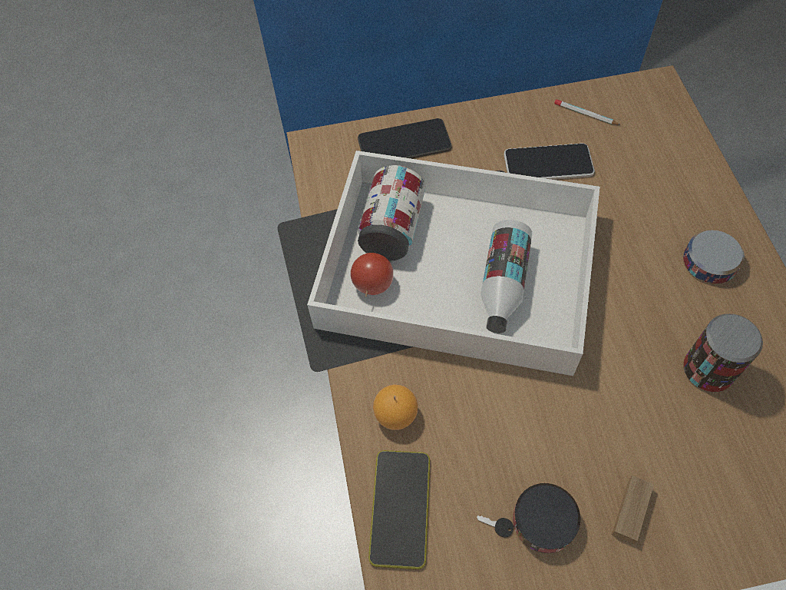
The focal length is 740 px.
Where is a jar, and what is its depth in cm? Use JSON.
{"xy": [391, 212], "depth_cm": 114.6}
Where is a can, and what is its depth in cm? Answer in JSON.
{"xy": [722, 352], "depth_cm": 98.7}
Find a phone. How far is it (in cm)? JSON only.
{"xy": [407, 140], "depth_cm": 132.6}
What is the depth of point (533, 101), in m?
1.374
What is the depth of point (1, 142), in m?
2.315
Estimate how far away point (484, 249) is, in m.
1.209
